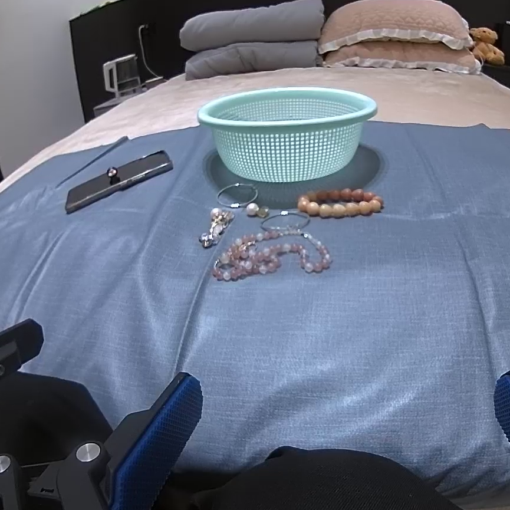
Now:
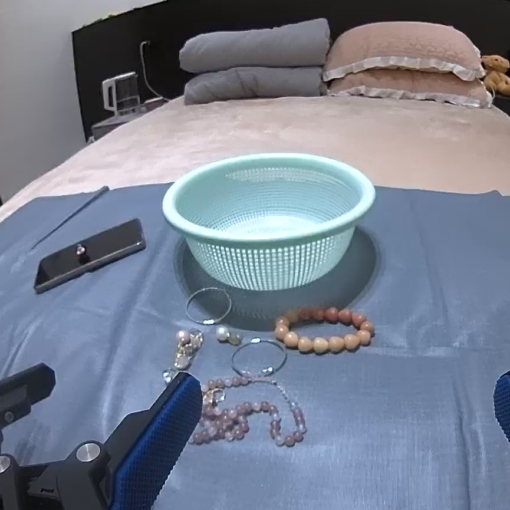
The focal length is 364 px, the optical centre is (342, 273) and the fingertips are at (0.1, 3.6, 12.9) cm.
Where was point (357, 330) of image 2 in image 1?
[369, 201]
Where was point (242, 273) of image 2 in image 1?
[267, 164]
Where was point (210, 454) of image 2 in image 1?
[246, 287]
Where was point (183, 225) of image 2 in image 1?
[217, 121]
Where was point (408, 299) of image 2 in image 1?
[411, 186]
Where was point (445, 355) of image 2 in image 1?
[446, 218]
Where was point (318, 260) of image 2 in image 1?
[332, 150]
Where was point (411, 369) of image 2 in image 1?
[418, 226]
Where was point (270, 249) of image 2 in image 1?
[294, 134]
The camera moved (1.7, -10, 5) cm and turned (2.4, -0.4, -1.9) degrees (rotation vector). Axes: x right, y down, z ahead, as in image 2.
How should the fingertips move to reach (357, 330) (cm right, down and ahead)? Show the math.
In image 1: (369, 201)
Lens distortion: small
With the camera's turn undone = (369, 201) rotated by (-2.4, 0.4, 1.9) degrees = (373, 218)
Shift in y = 218 - 330 = -112 px
Pixels from centre = 218 - 273 = -55 px
Depth = (focal length * move down - pixels from centre * move ahead) / shift = (364 * (-10) - (-55) * 5) / (-112) = (-3640 - (-275)) / (-112) = -3365 / (-112) = 30.0 cm
Right of the camera = (x - centre x) * depth / focal length = (357 - 342) * 30.0 / 364 = 1.2 cm
Down from the camera = (y - centre y) * depth / focal length = (330 - 273) * 30.0 / 364 = 4.7 cm
Offset = (right, down, depth) - fingertips = (1.2, 4.7, 30.0) - (0.1, 3.6, 12.9) = (1.1, 1.1, 17.1) cm
If I closed now, would that point be between the fingertips? no
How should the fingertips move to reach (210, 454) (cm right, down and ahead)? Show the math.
In image 1: (246, 287)
Lens distortion: too large to triangulate
Depth by eye ~ 20.4 cm
Right of the camera ~ -8.6 cm
Down from the camera ~ 11.8 cm
Offset = (right, down, depth) - fingertips = (-8.6, 11.8, 20.4) - (0.1, 3.6, 12.9) = (-8.7, 8.2, 7.5) cm
If I closed now, would that point be between the fingertips? no
